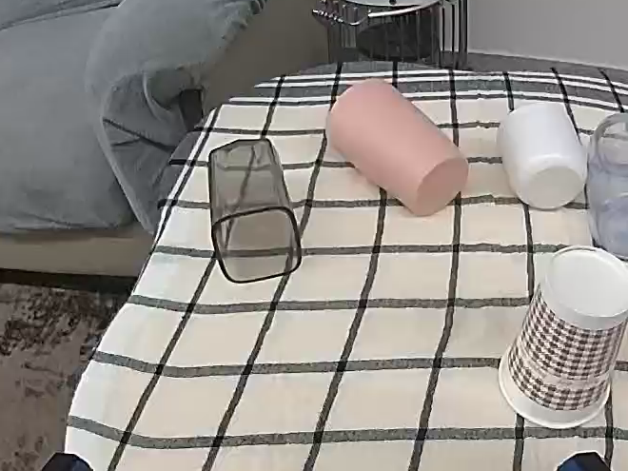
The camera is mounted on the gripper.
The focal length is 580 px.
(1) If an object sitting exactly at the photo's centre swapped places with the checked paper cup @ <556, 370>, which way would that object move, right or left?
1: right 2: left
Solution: 1
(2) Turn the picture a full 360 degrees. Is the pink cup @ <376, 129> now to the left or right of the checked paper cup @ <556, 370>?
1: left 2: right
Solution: 1
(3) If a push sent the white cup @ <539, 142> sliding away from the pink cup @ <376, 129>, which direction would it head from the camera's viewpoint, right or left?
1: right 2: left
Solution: 1
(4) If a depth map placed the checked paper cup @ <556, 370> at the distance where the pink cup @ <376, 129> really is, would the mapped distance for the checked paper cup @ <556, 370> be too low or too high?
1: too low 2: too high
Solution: 2
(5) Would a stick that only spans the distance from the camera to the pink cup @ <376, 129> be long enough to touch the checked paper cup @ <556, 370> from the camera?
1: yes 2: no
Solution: 1
